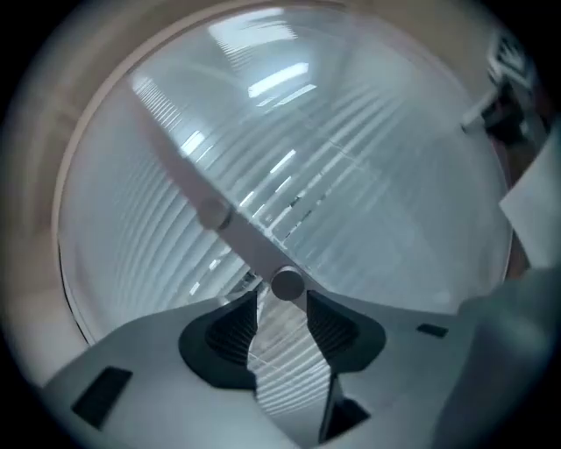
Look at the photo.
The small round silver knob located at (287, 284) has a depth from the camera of 11.4 cm.
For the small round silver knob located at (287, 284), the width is 3.0 cm.
